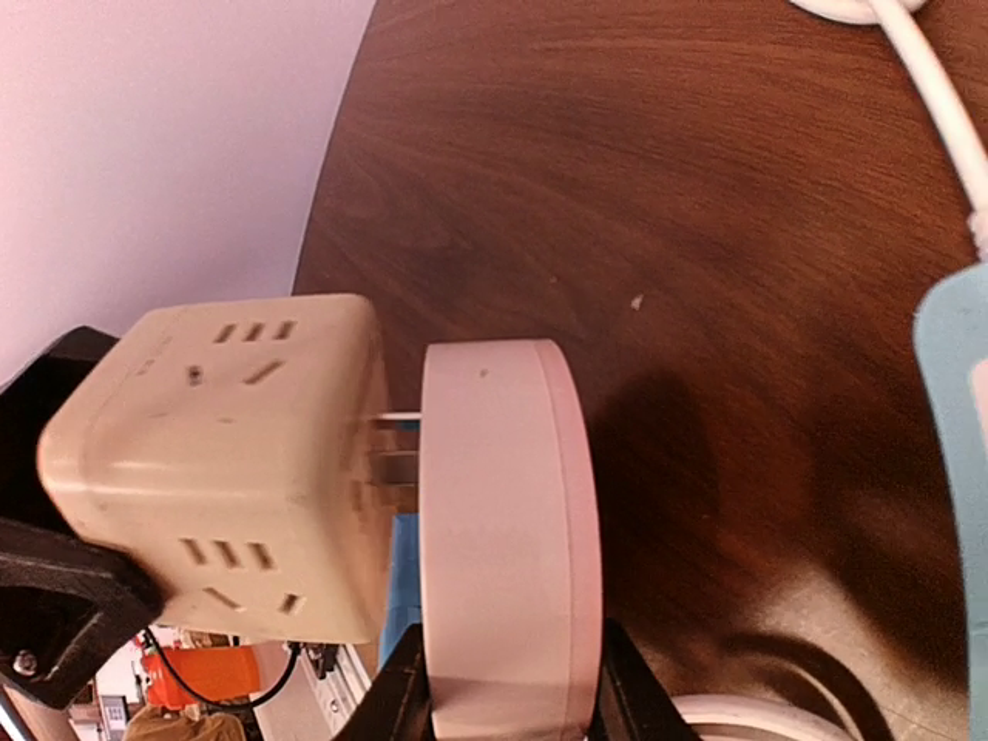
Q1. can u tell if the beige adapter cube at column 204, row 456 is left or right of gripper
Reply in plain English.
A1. Should be left.

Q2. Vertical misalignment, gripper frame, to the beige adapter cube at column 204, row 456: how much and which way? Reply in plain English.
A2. 49mm up in the wrist view.

